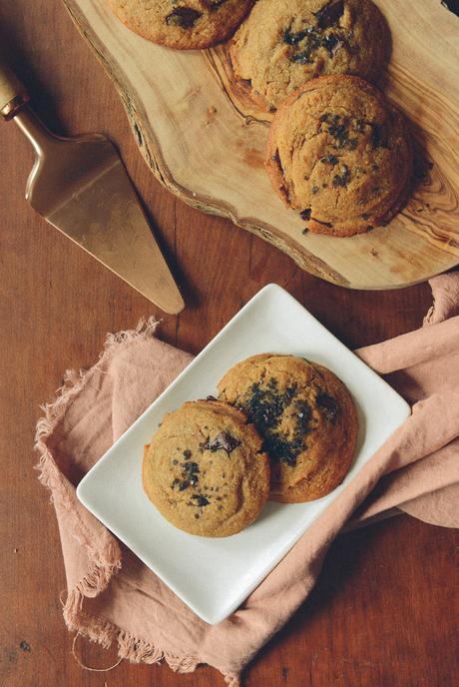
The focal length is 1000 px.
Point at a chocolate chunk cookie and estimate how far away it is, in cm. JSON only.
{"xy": [340, 156], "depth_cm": 60.7}
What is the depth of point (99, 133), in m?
0.683
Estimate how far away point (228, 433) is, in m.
0.624
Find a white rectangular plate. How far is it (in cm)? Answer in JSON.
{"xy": [277, 521], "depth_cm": 65.8}
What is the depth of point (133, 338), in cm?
68.7
